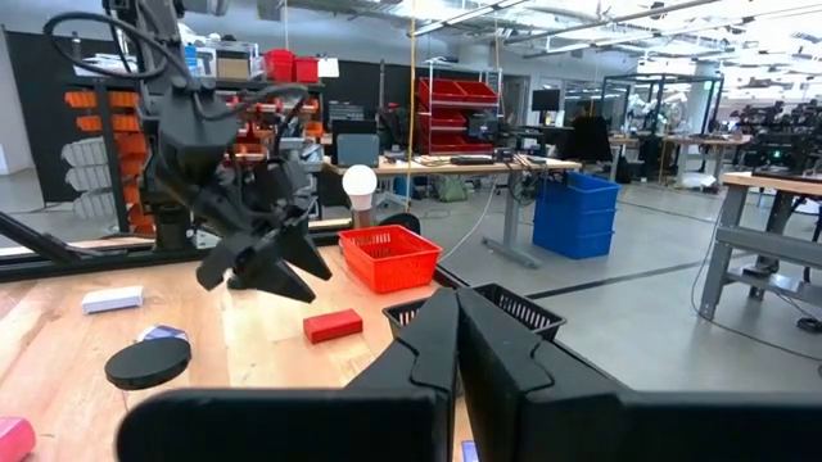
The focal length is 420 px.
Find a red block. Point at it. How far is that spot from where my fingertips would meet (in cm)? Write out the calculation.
Where the fingertips would meet: pixel (452, 305), depth ≈ 10.9 cm
Red block: pixel (329, 326), depth ≈ 46.8 cm
Forward = object depth - fingertip depth = 46.8 - 10.9 = 35.9 cm
Right of the fingertips ≈ -10.3 cm
Down from the fingertips ≈ 8.5 cm
Distance = sqrt(forward^2 + right^2 + down^2) = sqrt(35.9^2 + (-10.3)^2 + 8.5^2) = 38.3 cm
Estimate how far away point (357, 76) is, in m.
4.328
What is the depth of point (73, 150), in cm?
224.1
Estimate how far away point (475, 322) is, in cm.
8.4
